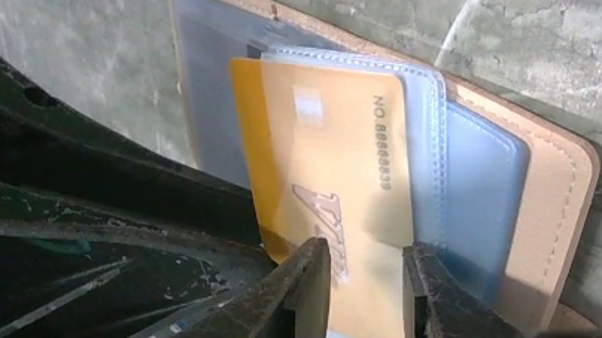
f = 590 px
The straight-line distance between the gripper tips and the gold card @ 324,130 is 1.3 inches.
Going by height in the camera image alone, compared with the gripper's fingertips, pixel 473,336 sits lower.
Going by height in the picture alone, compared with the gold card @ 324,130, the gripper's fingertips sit lower.
